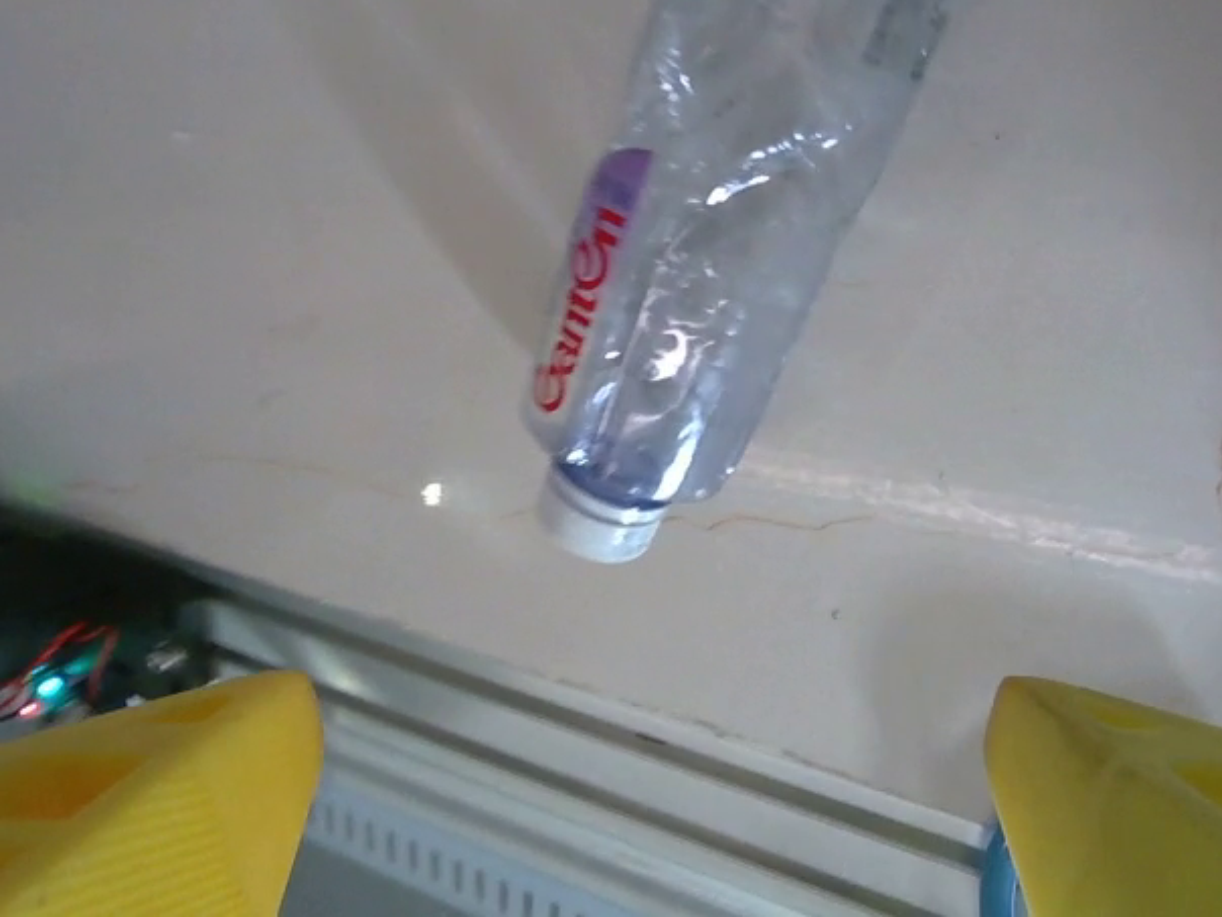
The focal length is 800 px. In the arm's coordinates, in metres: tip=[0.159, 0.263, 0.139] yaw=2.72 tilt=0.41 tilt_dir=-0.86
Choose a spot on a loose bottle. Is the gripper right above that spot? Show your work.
Loose bottle: at (699, 272)
Going straight down, the gripper lands at: (831, 428)
Gap right in the image ≈ -0.021 m
Gap up in the image ≈ 0.043 m
Image right, in the arm's axes = (cos(yaw), sin(yaw)) = (cos(2.72), sin(2.72)) = (-0.912, 0.409)
Image up, in the arm's axes = (-sin(yaw), cos(yaw)) = (-0.409, -0.912)
Move = gap right × image right + gap up × image up = -0.021 × (-0.912, 0.409) + 0.043 × (-0.409, -0.912) = (0.002, -0.048) m
New position = tip + move = (0.159, 0.263) + (0.002, -0.048) = (0.161, 0.215) m
Distance to move = √(0.002² + (-0.048)²) = 0.048 m
Lined up (within 0.02 m)? 0.048 ≥ 0.02, so no
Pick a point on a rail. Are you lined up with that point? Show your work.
Rail: at (609, 758)
Going straight down, the gripper lands at: (831, 428)
Gap right in the image ≈ -0.067 m
Gap up in the image ≈ -0.125 m
Image right, in the arm's axes = (cos(yaw), sin(yaw)) = (cos(2.72), sin(2.72)) = (-0.912, 0.409)
Image up, in the arm's axes = (-sin(yaw), cos(yaw)) = (-0.409, -0.912)
Move = gap right × image right + gap up × image up = -0.067 × (-0.912, 0.409) + (-0.125) × (-0.409, -0.912) = (0.112, 0.087) m
New position = tip + move = (0.159, 0.263) + (0.112, 0.087) = (0.271, 0.350) m
Distance to move = √(0.112² + 0.087²) = 0.142 m
Lined up (within 0.02 m)? 0.142 ≥ 0.02, so no
